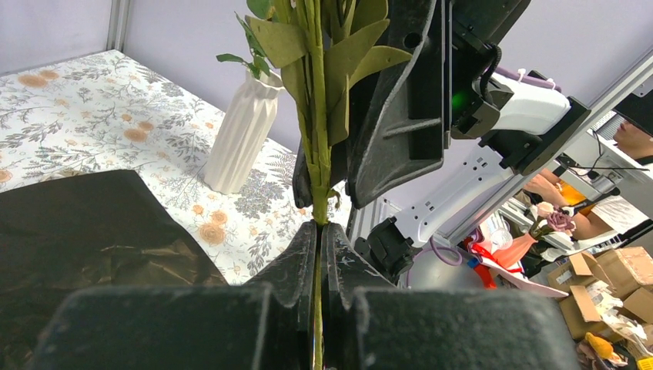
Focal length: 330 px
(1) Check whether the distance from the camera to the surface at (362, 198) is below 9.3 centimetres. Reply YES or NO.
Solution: NO
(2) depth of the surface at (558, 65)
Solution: 69.6 centimetres
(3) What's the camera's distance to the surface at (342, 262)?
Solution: 9.4 centimetres
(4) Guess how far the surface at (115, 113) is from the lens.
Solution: 65.6 centimetres
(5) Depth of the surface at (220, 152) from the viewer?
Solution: 59.5 centimetres
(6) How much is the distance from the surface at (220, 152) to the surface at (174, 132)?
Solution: 18.1 centimetres
